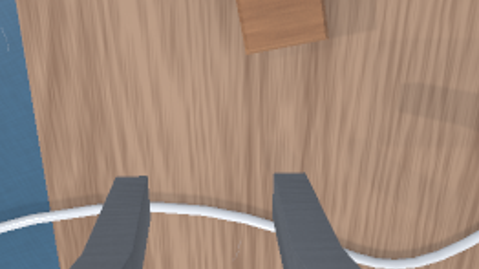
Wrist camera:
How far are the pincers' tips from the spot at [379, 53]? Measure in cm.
13.9 centimeters
